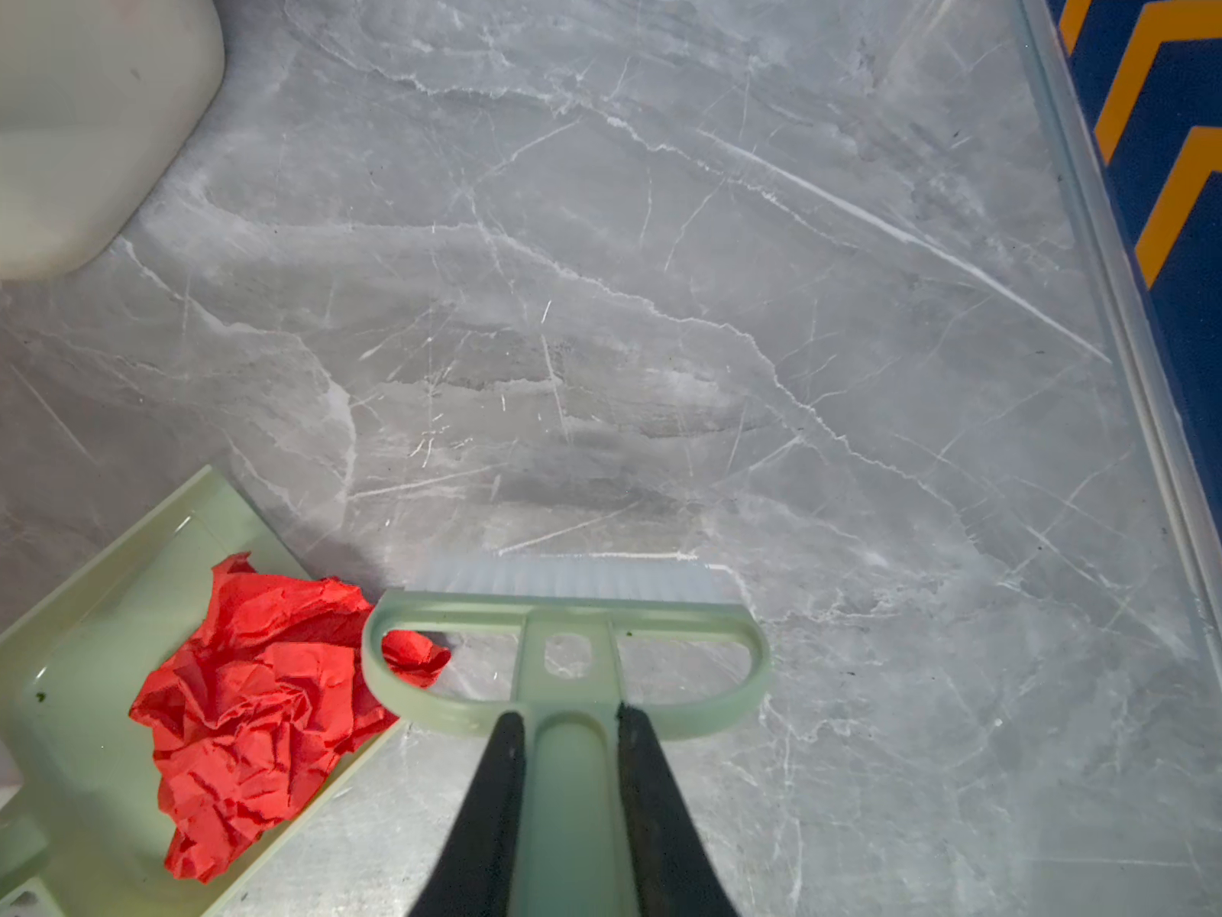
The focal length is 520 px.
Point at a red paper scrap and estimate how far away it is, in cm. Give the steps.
Pixel: (255, 708)
Edge pixels: (182, 644), (319, 787)
Apparent span = √((319 - 182)² + (787 - 644)²) = 198 px
Real span ≈ 7.3 cm
Distance = focal length × real span / apparent span = 520 × 7.3 / 198 = 19.2 cm
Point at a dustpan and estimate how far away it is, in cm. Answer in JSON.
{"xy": [72, 854], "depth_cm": 18.3}
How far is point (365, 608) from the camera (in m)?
0.212
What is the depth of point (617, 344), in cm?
24.8
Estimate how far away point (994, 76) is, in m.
0.289
